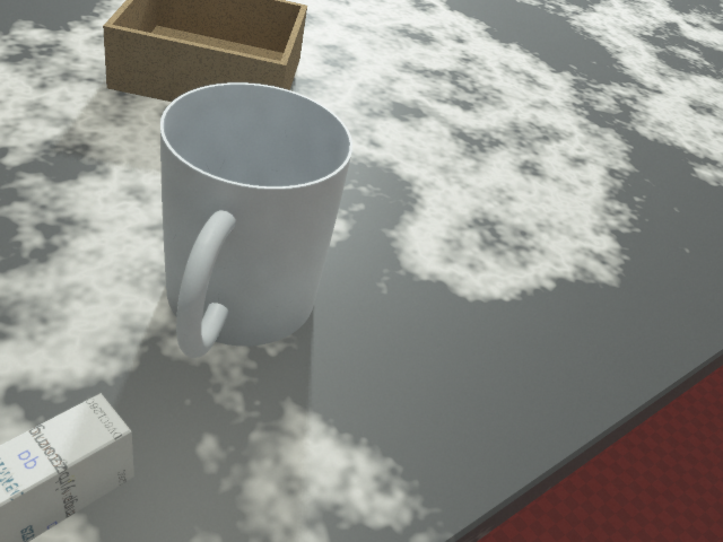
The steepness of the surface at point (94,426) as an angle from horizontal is 0 deg.
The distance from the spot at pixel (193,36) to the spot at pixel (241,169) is 25.2 cm.
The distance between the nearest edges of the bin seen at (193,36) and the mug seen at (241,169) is 13.2 cm.
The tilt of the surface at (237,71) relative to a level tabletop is 90 deg.
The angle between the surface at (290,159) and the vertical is 1 deg.
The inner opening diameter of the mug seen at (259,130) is 8.1 cm.
